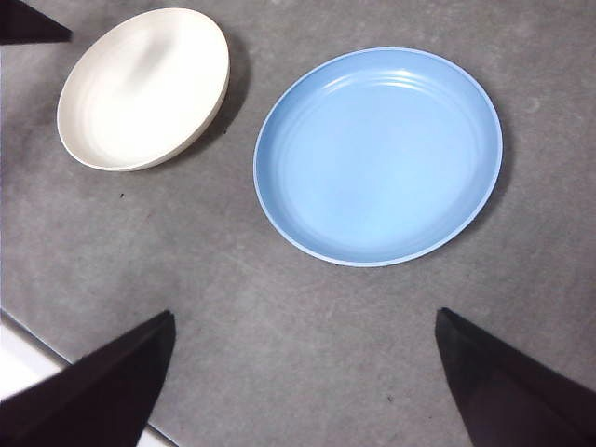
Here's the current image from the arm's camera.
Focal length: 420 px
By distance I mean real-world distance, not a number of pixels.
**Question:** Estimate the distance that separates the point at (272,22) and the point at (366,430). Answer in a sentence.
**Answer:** distance from the point at (272,22) to the point at (366,430) is roughly 40.4 cm

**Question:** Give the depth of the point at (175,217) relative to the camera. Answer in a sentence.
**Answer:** The point at (175,217) is at a depth of 40.0 cm.

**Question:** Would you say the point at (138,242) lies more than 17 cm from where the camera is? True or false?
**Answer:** True

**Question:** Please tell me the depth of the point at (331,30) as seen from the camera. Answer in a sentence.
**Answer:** The depth of the point at (331,30) is 43.0 cm.

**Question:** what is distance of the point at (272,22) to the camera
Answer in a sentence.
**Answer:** The camera sees the point at (272,22) at a depth of 45.6 cm.

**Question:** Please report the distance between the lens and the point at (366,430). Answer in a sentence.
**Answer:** Relative to the camera, the point at (366,430) sits at a depth of 29.4 cm.

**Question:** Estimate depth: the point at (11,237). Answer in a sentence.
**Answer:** The range from the camera to the point at (11,237) is 44.5 cm.

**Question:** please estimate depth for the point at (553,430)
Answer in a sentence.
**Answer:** The depth of the point at (553,430) is 7.3 cm.

